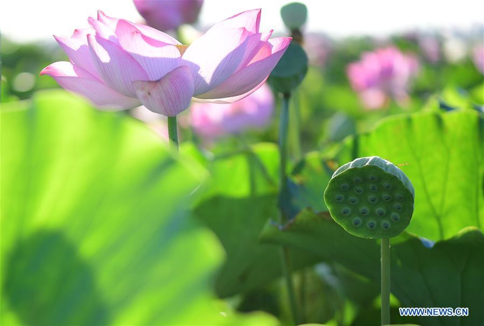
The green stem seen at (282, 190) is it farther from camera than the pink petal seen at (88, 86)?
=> Yes
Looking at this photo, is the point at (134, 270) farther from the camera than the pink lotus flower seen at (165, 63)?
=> No
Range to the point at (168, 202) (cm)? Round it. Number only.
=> 63
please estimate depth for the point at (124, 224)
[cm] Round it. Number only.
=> 63
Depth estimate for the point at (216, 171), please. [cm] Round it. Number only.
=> 126
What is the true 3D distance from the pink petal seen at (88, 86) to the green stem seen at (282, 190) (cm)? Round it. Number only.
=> 34
